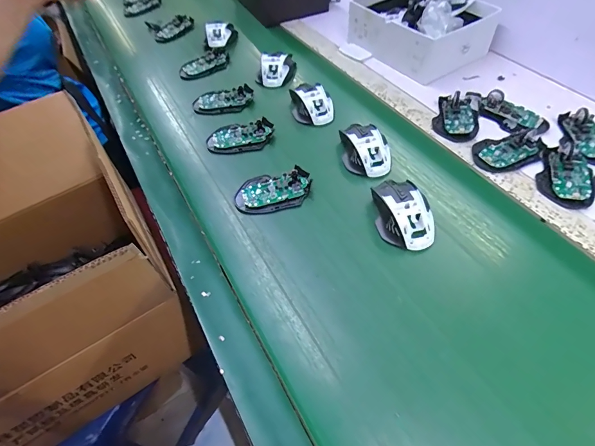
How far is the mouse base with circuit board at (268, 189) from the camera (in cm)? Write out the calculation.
Endpoints: (234, 205), (312, 180)
Real size ≈ 12.2 cm
Apparent size = √((312 − 234)² + (205 − 180)²) = 82 px
Focal length ≈ 360 px
Depth = focal length × real size / apparent size = 360 × 12.2 / 82 = 53.6 cm
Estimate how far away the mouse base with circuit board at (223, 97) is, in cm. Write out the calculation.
Endpoints: (193, 109), (253, 94)
Real size ≈ 12.1 cm
Apparent size = √((253 − 193)² + (109 − 94)²) = 62 px
Depth = focal length × real size / apparent size = 360 × 12.1 / 62 = 70.3 cm
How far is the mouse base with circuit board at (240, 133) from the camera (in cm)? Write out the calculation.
Endpoints: (206, 145), (274, 130)
Real size ≈ 12.0 cm
Apparent size = √((274 − 206)² + (145 − 130)²) = 70 px
Depth = focal length × real size / apparent size = 360 × 12.0 / 70 = 61.7 cm
